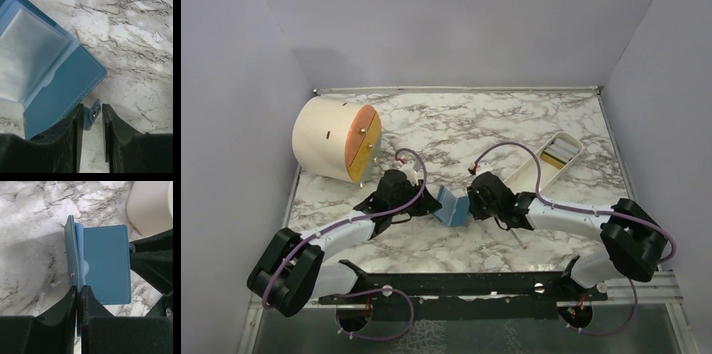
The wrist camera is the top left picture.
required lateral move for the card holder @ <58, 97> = left
